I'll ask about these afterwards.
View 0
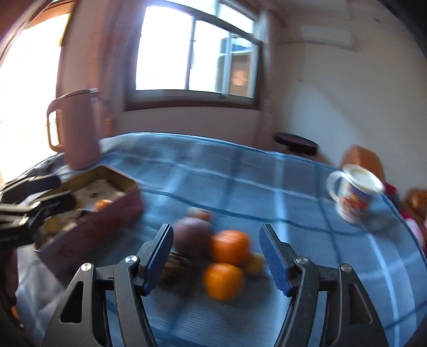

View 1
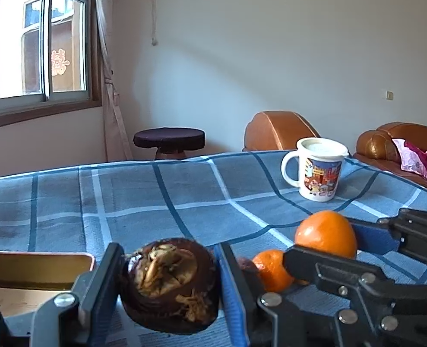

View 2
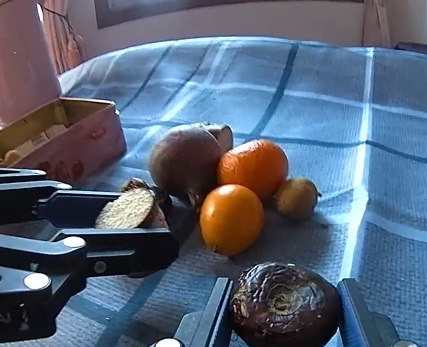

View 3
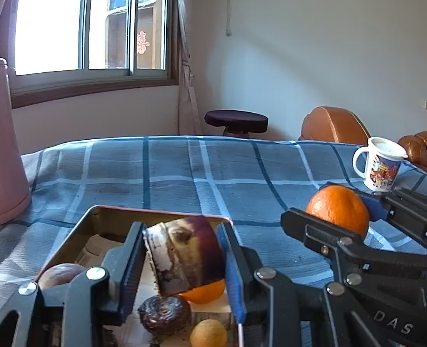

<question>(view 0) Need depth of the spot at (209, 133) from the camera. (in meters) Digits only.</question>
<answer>1.68</answer>
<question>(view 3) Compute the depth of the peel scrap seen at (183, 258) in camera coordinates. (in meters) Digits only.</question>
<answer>0.09</answer>
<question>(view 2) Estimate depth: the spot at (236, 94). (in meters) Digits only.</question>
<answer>0.37</answer>
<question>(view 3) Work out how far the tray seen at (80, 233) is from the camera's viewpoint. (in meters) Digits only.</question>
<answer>0.20</answer>
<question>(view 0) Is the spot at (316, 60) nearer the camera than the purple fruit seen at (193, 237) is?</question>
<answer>nope</answer>
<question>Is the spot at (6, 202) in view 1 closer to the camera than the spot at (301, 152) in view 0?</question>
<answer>yep</answer>
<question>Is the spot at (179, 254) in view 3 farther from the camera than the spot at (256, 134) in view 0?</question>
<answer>nope</answer>
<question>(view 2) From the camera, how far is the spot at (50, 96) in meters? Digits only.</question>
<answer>0.50</answer>
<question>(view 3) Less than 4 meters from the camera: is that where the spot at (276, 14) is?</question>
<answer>yep</answer>
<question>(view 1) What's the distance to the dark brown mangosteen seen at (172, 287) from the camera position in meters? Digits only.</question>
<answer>0.09</answer>
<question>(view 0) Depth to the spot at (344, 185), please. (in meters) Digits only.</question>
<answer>0.26</answer>
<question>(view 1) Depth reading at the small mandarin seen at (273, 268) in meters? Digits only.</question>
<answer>0.23</answer>
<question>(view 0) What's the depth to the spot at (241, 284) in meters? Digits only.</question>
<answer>0.14</answer>
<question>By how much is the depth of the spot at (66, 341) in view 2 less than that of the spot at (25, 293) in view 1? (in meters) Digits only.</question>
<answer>0.05</answer>
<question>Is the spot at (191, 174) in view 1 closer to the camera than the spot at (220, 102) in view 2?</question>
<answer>nope</answer>
